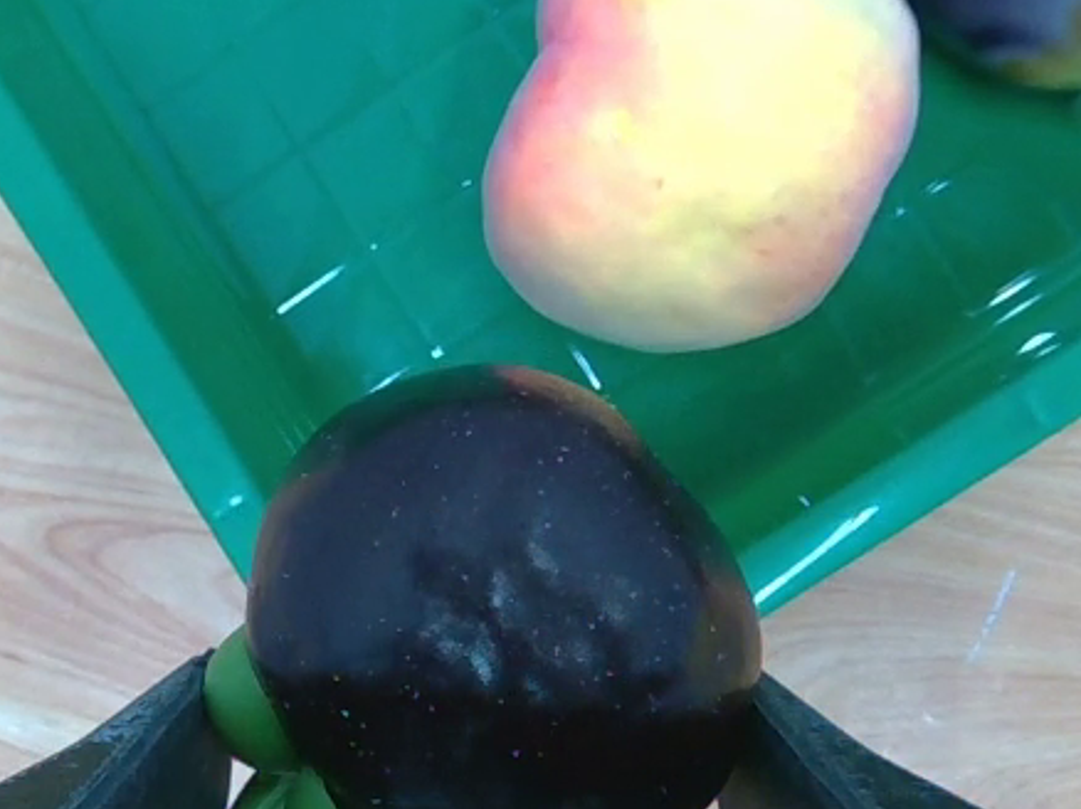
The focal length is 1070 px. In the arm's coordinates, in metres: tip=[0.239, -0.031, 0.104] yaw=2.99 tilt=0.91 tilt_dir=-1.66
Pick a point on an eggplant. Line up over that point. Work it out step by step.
Eggplant: pixel (502, 632)
Going straight down, the gripper lands at: (478, 687)
Gap right in the picture ≈ 0.006 m
Gap up in the picture ≈ 0.010 m
Picture right, in the arm's axes = (cos(yaw), sin(yaw)) = (cos(2.99), sin(2.99)) = (-0.989, 0.151)
Picture up, in the arm's axes = (-sin(yaw), cos(yaw)) = (-0.151, -0.989)
Move = gap right × picture right + gap up × picture up = 0.006 × (-0.989, 0.151) + 0.010 × (-0.151, -0.989) = (-0.007, -0.009) m
Goal = tip + move = (0.239, -0.031) + (-0.007, -0.009) = (0.232, -0.040) m
Distance to move = √((-0.007)² + (-0.009)²) = 0.011 m
Lined up to begin with (within 0.02 m)? 0.011 < 0.02, so yes
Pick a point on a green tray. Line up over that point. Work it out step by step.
Green tray: pixel (225, 114)
Going straight down, the gripper lands at: (478, 687)
Gap right in the picture ≈ -0.065 m
Gap up in the picture ≈ 0.118 m
Picture right, in the arm's axes = (cos(yaw), sin(yaw)) = (cos(2.99), sin(2.99)) = (-0.989, 0.151)
Picture up, in the arm's axes = (-sin(yaw), cos(yaw)) = (-0.151, -0.989)
Move = gap right × picture right + gap up × picture up = -0.065 × (-0.989, 0.151) + 0.118 × (-0.151, -0.989) = (0.046, -0.127) m
Goal = tip + move = (0.239, -0.031) + (0.046, -0.127) = (0.285, -0.158) m
Distance to move = √(0.046² + (-0.127)²) = 0.135 m
Lined up to begin with (within 0.02 m)? 0.135 ≥ 0.02, so no
